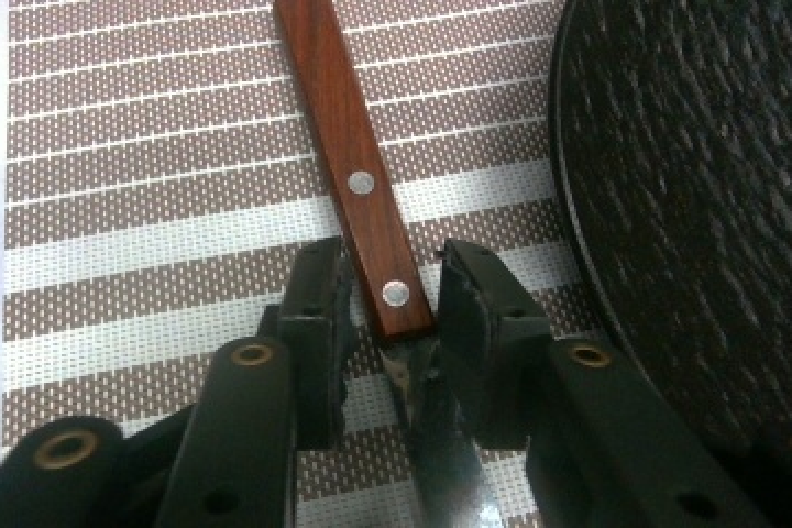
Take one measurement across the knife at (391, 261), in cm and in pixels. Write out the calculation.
True size ~ 1.3 cm
Edges: (356, 273), (413, 254)
Size in the image = sqrt((413 - 356)**2 + (273 - 254)**2) = 60 px
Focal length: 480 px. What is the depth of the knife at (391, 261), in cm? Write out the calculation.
Distance from the camera = focal length * true size / size in the image = 480 * 1.3 / 60 = 10.4 cm
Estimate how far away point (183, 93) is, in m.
0.13
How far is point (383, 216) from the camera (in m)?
0.11
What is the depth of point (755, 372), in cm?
9.3
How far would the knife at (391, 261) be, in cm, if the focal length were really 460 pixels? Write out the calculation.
Distance from the camera = focal length * true size / size in the image = 460 * 1.3 / 60 = 10.0 cm
